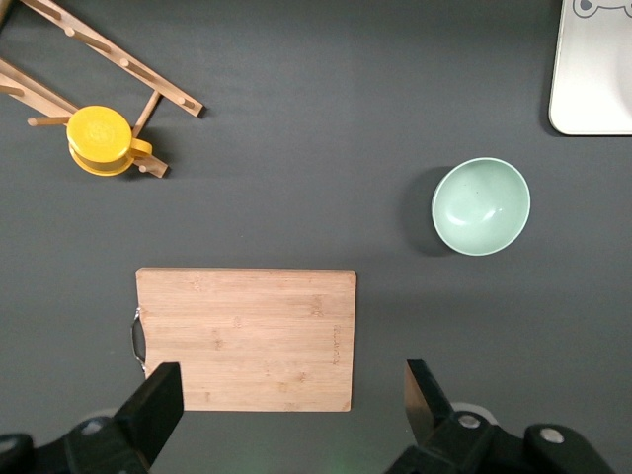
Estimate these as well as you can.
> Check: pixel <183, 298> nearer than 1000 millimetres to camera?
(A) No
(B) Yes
B
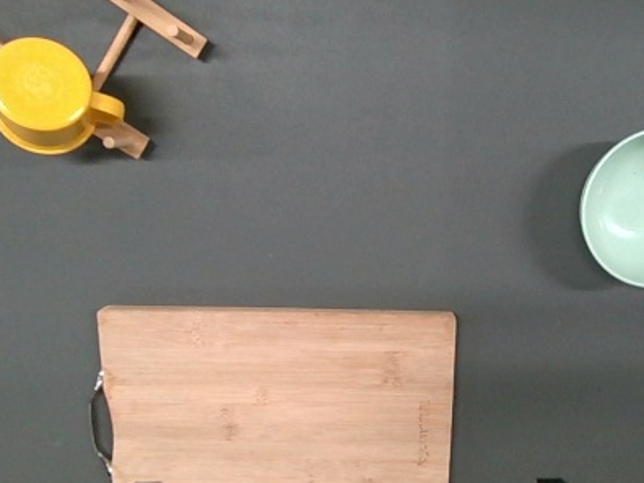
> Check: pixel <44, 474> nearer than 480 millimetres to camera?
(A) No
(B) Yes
A
